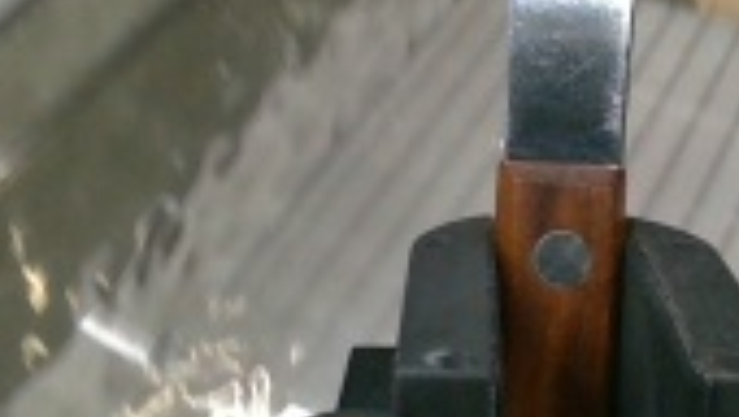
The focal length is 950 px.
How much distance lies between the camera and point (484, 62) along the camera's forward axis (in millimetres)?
261

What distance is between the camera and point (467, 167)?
0.782 feet

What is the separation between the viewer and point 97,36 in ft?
0.65

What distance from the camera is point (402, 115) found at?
25.1 centimetres

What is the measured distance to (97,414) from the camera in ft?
0.67

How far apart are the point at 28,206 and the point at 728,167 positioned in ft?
0.53

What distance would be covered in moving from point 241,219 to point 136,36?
61mm

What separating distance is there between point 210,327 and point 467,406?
6.02 inches

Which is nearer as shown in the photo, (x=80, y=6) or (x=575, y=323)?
(x=575, y=323)

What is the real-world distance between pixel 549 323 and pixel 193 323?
5.53 inches

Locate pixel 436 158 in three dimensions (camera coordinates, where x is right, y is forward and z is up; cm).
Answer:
(1.8, 24.1, 1.3)

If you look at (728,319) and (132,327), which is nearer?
(728,319)

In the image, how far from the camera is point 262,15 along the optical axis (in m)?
0.20

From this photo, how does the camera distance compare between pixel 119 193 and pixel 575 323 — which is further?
pixel 119 193

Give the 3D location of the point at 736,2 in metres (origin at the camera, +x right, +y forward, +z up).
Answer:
(0.104, 0.260, 0.059)

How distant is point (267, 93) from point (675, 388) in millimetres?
150

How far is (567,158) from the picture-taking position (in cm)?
8.9

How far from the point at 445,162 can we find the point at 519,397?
154 mm

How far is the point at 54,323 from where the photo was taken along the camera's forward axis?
179mm

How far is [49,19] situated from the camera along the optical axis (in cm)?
18.4

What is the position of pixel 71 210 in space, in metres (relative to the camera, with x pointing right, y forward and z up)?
(-0.052, 0.172, 0.000)
